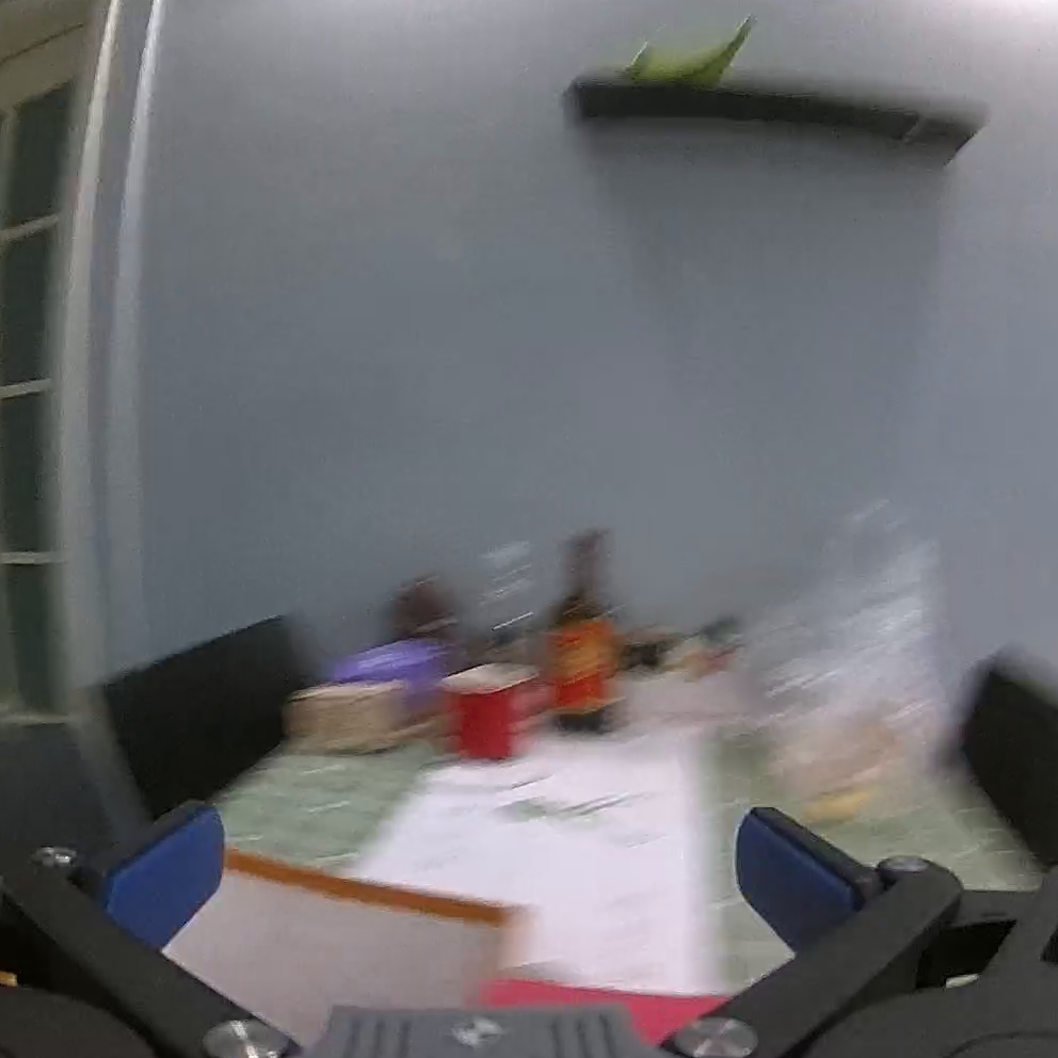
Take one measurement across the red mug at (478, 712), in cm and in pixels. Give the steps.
True size ≈ 9.3 cm
Edges: (447, 712), (529, 712)
Size in the image = 529 - 447 = 82 px
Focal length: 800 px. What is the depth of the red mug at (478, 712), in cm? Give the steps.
Depth = focal length * true size / size in the image = 800 * 9.3 / 82 = 90.7 cm
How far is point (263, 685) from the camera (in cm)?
97.5
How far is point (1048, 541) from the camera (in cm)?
98.5
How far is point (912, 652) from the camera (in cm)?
86.0
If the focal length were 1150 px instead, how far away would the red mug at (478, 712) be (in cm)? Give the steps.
Depth = focal length * true size / size in the image = 1150 * 9.3 / 82 = 130.4 cm
